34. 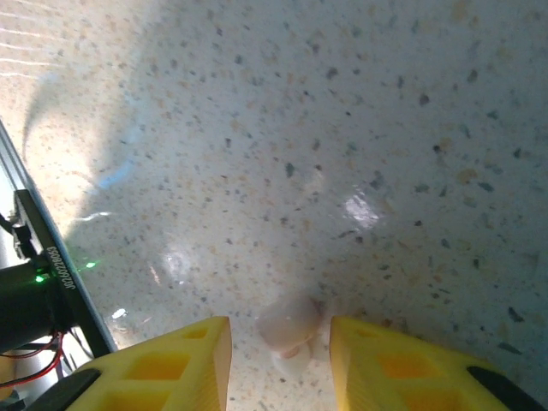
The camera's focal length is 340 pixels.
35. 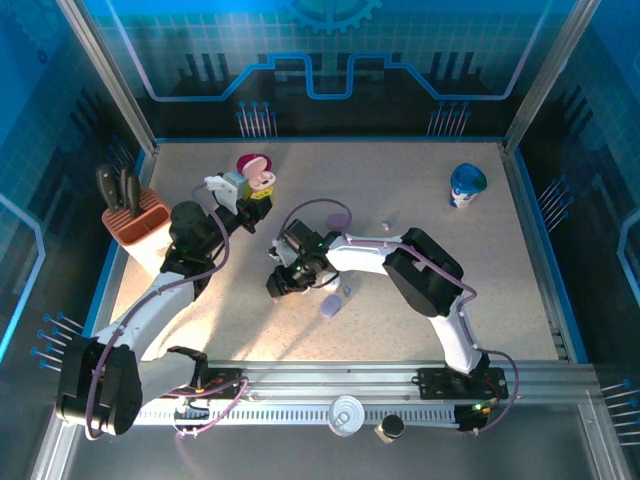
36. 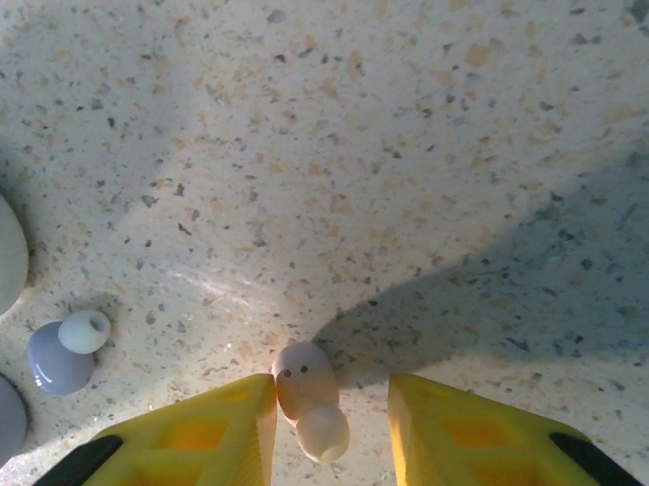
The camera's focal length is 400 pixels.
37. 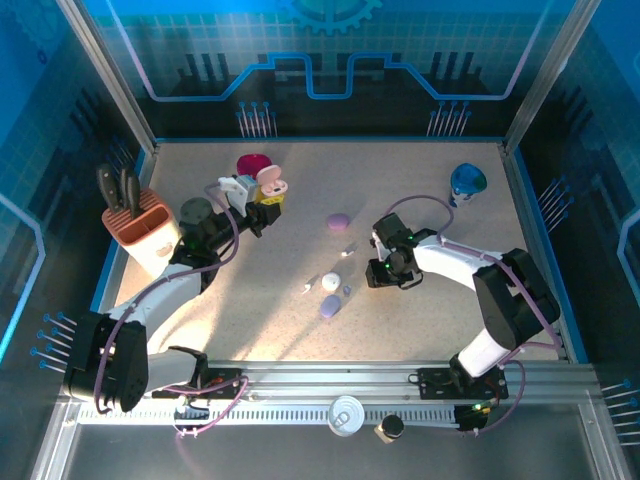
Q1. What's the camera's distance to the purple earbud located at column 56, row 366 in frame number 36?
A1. 109 millimetres

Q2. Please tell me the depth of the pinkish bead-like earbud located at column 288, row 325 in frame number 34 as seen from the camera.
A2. 101 millimetres

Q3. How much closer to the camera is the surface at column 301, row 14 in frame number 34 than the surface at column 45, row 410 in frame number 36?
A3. 46 millimetres

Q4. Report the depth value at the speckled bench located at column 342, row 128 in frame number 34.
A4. 85 millimetres

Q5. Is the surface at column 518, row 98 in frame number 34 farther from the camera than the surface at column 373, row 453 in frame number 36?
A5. No

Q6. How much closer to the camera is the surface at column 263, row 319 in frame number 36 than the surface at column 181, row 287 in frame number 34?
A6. 49 millimetres

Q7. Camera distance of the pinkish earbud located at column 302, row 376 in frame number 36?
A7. 94 millimetres

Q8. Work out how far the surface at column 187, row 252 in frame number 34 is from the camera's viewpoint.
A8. 144 millimetres

